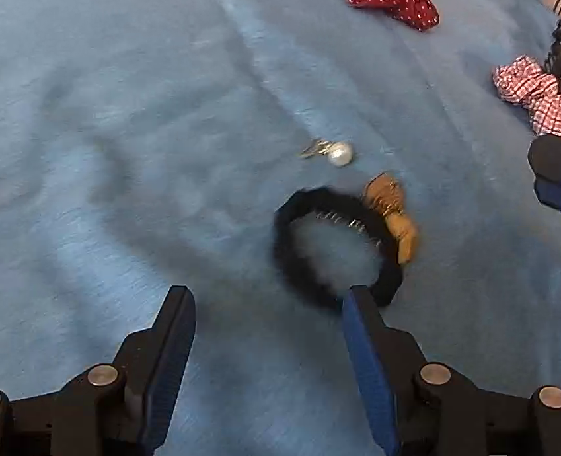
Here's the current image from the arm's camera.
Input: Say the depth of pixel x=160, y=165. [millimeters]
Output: 173 millimeters
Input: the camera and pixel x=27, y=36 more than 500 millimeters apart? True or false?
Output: false
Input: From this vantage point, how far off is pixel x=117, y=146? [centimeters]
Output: 17.2 centimeters
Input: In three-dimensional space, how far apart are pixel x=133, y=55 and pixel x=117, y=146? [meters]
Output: 0.071 meters
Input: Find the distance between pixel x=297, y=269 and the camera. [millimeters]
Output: 154 millimeters
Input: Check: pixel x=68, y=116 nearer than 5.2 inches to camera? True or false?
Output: false
